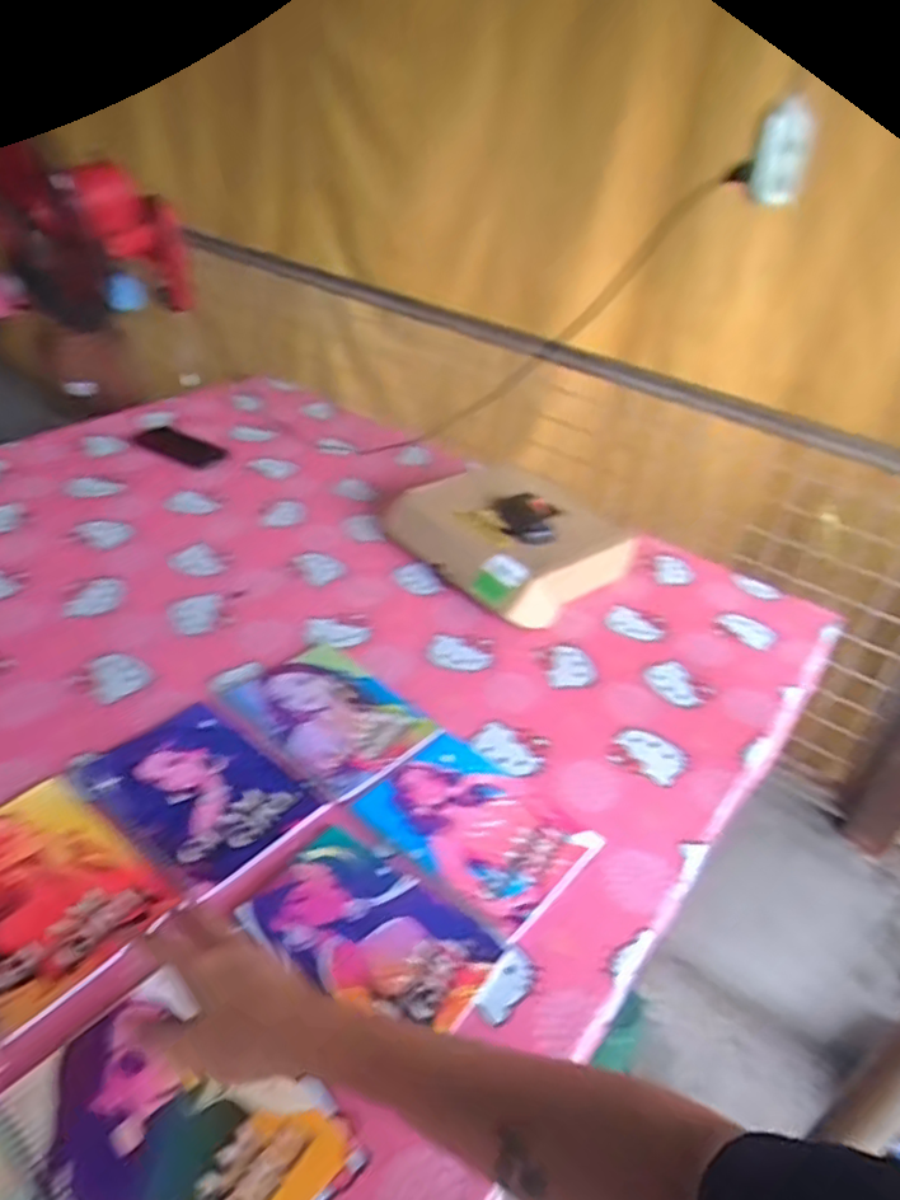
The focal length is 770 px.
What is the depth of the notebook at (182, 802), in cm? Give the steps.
Opposite edges: (71, 771), (323, 803)
Physical size across the view: about 24.3 cm
Size in the image = sqrt((323 - 71)^2 + (803 - 771)^2) = 254 px
Distance from the camera = focal length * physical size / size in the image = 770 * 24.3 / 254 = 73.7 cm
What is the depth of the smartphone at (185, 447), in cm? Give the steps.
Opposite edges: (141, 430), (219, 462)
Physical size across the view: about 14.5 cm
Size in the image = sqrt((219 - 141)^2 + (462 - 430)^2) = 84 px
Distance from the camera = focal length * physical size / size in the image = 770 * 14.5 / 84 = 132.9 cm
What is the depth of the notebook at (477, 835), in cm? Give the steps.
Opposite edges: (392, 769), (560, 893)
Physical size across the view: about 19.9 cm
Size in the image = sqrt((560 - 392)^2 + (893 - 769)^2) = 209 px
Distance from the camera = focal length * physical size / size in the image = 770 * 19.9 / 209 = 73.3 cm
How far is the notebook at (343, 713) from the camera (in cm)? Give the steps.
Opposite edges: (221, 696), (439, 732)
Physical size across the view: about 23.9 cm
Size in the image = sqrt((439 - 221)^2 + (732 - 696)^2) = 221 px
Distance from the camera = focal length * physical size / size in the image = 770 * 23.9 / 221 = 83.3 cm
